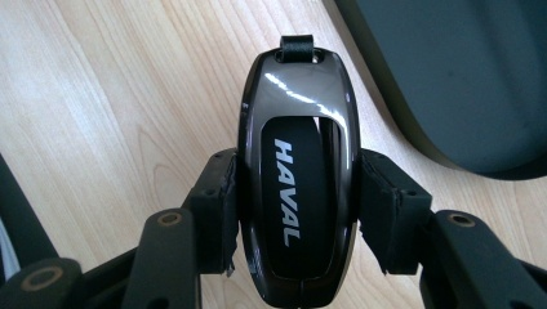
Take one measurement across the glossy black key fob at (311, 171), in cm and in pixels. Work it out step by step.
True span ≈ 3.4 cm
Endpoints: (238, 171), (355, 171)
Apparent span = 355 - 238 = 117 px
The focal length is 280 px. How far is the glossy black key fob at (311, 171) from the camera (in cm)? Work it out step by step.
Distance from the camera = focal length × true span / apparent span = 280 × 3.4 / 117 = 8.1 cm
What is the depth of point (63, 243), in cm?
21.0
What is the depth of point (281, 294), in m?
0.087
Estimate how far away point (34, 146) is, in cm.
20.4
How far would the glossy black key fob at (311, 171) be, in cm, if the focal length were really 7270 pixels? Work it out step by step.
Distance from the camera = focal length × true span / apparent span = 7270 × 3.4 / 117 = 211.3 cm
